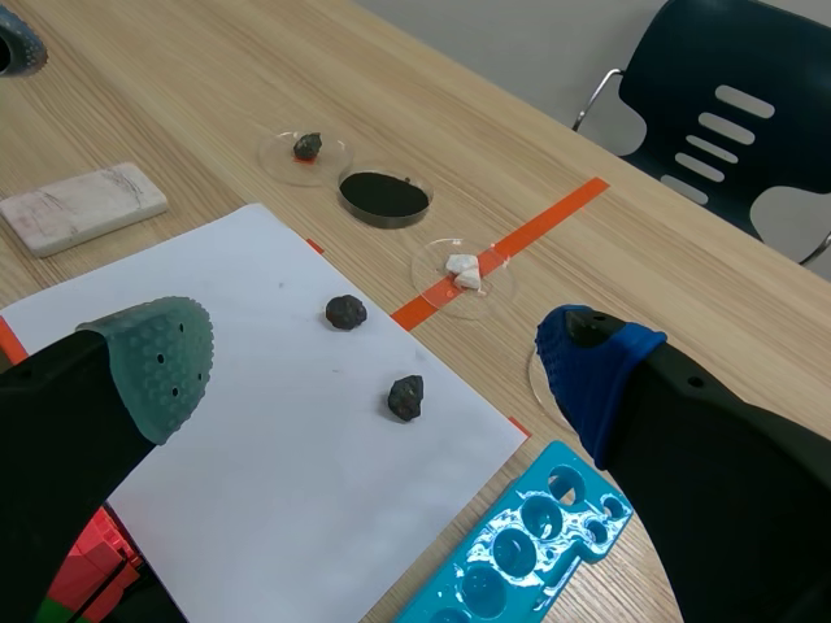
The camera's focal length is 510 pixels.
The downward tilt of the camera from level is 50 deg.
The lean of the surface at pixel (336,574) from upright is 90 deg.
